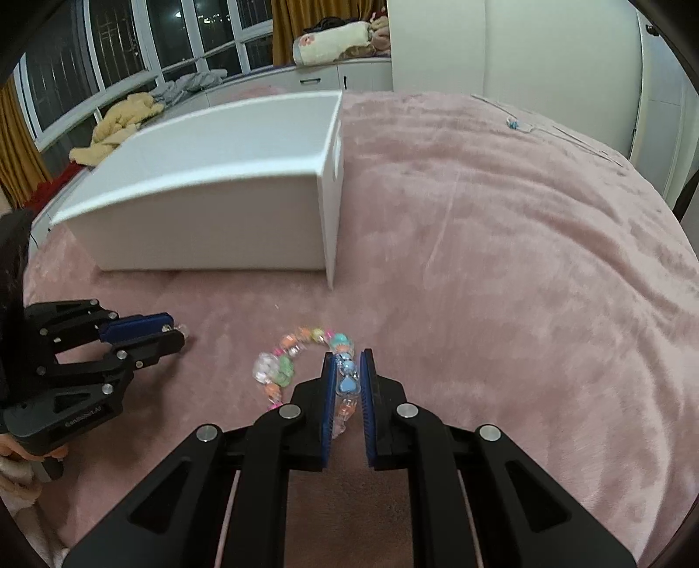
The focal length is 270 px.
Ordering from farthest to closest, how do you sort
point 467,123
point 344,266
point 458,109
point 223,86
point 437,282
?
point 223,86
point 458,109
point 467,123
point 344,266
point 437,282

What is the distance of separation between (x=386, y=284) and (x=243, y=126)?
235 millimetres

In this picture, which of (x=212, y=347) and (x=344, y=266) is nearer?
(x=212, y=347)

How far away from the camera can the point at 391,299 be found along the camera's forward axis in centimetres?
17.9

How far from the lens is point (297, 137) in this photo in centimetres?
25.9

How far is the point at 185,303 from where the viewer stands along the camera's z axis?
19.2cm

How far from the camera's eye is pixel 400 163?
0.29m

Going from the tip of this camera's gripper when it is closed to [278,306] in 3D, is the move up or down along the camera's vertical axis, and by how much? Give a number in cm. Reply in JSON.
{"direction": "up", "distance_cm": 2.5}

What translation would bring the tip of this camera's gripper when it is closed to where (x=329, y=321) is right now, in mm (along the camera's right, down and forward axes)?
(-14, -16, 45)

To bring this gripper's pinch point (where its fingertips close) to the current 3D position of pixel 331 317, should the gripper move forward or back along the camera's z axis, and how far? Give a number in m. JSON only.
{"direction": "forward", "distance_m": 0.047}

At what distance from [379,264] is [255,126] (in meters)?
0.21

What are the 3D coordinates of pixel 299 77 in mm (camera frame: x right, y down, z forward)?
(-292, -1254, 1193)

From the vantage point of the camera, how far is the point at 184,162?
27.1cm

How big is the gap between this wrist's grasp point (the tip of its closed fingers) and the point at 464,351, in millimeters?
70

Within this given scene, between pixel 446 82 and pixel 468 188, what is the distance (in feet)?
3.16

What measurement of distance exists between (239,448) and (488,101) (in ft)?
2.27

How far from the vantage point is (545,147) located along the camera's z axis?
11.15 inches

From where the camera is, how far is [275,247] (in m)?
0.18

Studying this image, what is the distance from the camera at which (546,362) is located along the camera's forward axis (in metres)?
0.13

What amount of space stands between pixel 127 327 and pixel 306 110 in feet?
0.84

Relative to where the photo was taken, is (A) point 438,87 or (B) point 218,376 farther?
(A) point 438,87

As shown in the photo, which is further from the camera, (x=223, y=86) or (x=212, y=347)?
(x=223, y=86)

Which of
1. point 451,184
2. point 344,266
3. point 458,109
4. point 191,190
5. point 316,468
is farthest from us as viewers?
point 458,109

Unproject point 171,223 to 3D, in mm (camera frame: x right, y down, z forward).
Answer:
(-129, -48, 160)

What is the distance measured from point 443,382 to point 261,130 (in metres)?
0.29

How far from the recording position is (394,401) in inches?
3.28

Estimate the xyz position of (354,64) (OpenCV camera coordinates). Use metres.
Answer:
(0.031, -1.209, 1.057)
